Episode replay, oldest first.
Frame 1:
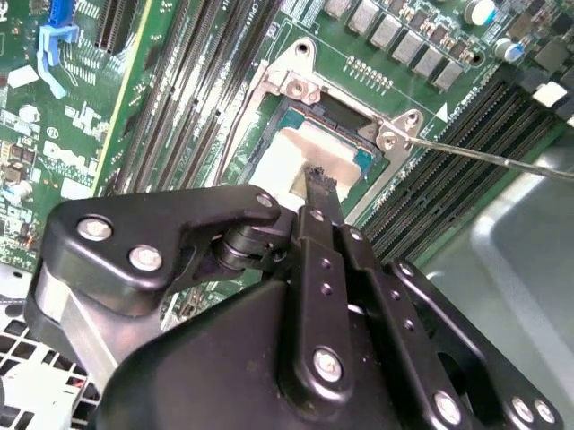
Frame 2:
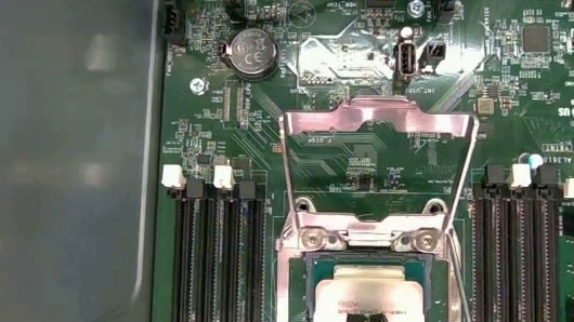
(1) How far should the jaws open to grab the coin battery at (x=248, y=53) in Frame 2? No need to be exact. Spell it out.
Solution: Two centimetres
